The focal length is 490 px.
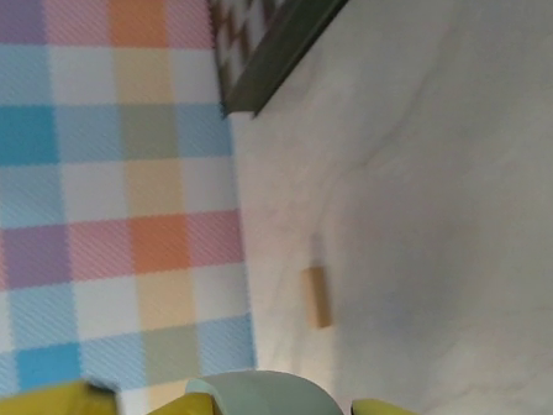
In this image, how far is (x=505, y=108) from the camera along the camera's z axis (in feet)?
0.820

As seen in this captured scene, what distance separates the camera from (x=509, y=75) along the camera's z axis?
0.246m

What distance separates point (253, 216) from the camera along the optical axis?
2.202 ft

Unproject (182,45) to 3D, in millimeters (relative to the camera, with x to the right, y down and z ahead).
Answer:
(-151, -259, 794)

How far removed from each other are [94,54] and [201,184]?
25.1cm

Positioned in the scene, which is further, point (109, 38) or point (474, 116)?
point (109, 38)

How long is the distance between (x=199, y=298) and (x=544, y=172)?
24.18 inches

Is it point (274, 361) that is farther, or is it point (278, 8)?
point (274, 361)

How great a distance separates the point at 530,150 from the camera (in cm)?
23.7

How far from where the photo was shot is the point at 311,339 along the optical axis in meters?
0.512

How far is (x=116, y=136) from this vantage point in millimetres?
747

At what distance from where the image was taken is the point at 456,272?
292mm

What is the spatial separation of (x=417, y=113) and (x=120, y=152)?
54.1 centimetres

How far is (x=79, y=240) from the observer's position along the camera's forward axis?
716 millimetres

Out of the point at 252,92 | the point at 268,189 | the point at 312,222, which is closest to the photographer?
the point at 312,222

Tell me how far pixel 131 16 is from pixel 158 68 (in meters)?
0.087

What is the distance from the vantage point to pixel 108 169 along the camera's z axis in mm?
738

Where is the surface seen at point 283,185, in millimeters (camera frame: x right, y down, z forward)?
(8, -24, 557)

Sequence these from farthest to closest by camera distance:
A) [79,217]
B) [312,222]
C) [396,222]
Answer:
[79,217] > [312,222] > [396,222]

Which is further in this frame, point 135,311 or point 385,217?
point 135,311

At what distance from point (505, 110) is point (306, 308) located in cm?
28.9

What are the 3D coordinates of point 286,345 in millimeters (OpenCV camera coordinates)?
(13, 169, 586)
